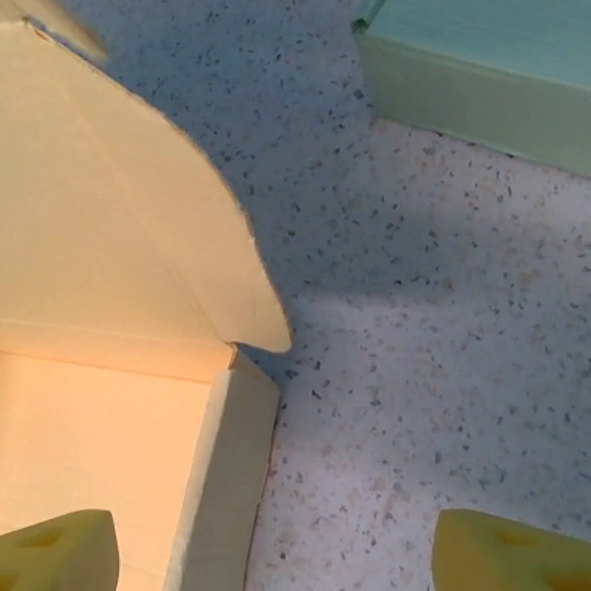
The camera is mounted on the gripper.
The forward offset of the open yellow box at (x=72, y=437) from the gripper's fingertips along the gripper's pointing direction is 0.119 metres.
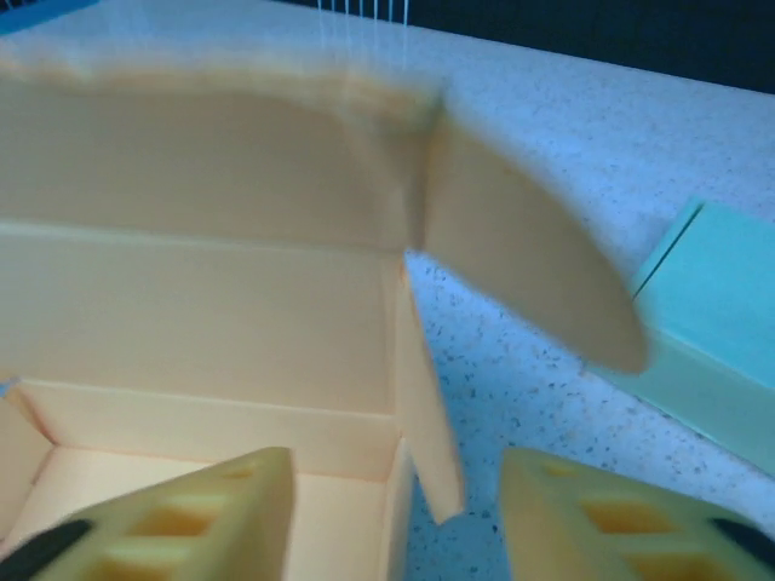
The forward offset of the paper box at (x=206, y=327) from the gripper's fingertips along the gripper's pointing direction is 0.041 metres.
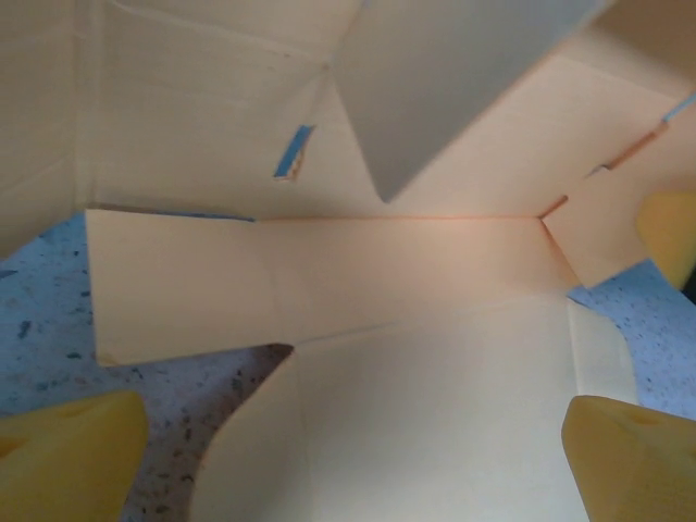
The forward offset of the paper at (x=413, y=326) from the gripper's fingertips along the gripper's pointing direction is 0.064 metres.
